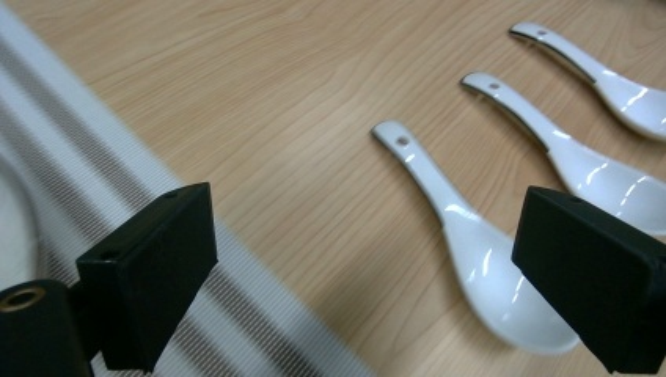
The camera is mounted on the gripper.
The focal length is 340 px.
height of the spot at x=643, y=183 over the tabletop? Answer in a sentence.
The spot at x=643, y=183 is 1.8 centimetres above the tabletop.
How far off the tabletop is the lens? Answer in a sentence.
The lens's height over the tabletop is 16.1 centimetres.
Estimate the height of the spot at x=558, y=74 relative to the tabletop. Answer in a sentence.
Relative to the tabletop, the height of the spot at x=558, y=74 is 0.0 centimetres.
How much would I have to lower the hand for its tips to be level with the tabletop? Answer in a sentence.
The tool tip's height over the tabletop is 5.8 centimetres.
